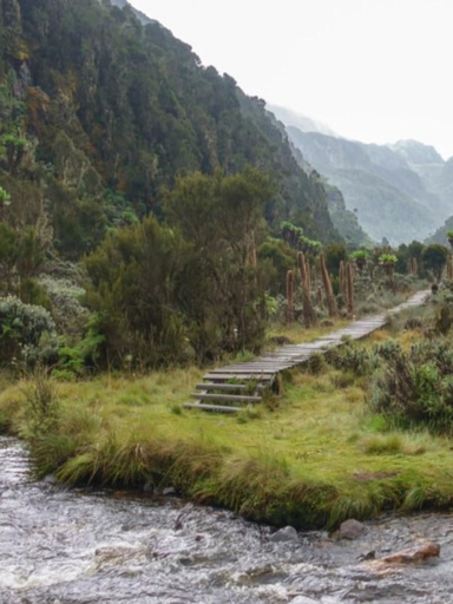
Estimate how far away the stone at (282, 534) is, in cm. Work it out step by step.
Endpoints: (269, 536), (298, 534)
True size: about 26.3 cm
Size in the image = sqrt((298 - 269)^2 + (536 - 534)^2) = 29 px
Focal length: about 580 px
Distance = focal length * true size / size in the image = 580 * 26.3 / 29 = 526.0 cm
